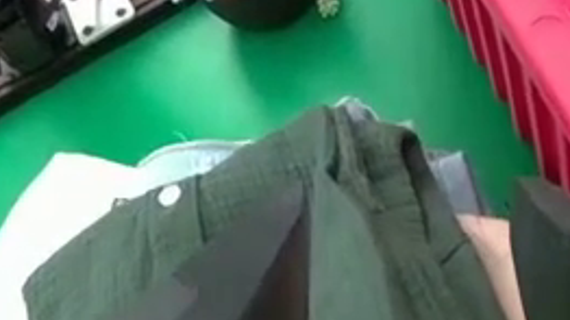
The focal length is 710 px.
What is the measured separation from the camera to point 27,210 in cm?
50.4

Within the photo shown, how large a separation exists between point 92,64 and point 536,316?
535mm

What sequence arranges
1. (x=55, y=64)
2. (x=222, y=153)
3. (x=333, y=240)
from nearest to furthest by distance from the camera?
(x=333, y=240), (x=222, y=153), (x=55, y=64)

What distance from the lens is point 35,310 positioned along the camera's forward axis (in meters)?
0.351

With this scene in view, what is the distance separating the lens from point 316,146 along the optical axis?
1.175ft

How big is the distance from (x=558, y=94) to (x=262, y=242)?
0.122 meters

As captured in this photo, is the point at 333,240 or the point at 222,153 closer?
the point at 333,240

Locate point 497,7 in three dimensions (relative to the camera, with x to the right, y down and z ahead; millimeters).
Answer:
(61, -44, 197)

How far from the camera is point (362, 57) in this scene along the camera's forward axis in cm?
49.2

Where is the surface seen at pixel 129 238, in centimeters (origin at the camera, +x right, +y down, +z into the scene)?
(-7.5, 3.7, 35.2)

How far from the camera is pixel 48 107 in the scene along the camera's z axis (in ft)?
1.877

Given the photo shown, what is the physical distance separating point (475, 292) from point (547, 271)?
197 millimetres

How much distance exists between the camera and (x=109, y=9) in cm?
57.2

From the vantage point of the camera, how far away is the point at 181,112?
0.522 m

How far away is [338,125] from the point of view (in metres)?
0.363

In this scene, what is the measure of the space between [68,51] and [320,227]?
1.125ft

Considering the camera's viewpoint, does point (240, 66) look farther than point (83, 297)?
Yes

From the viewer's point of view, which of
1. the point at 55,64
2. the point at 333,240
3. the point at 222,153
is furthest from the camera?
the point at 55,64

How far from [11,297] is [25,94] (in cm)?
18.4

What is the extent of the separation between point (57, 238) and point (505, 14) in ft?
1.198

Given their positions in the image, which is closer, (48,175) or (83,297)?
(83,297)

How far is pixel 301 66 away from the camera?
0.507 metres

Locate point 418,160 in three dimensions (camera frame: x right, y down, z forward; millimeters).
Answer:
(68, 0, 354)
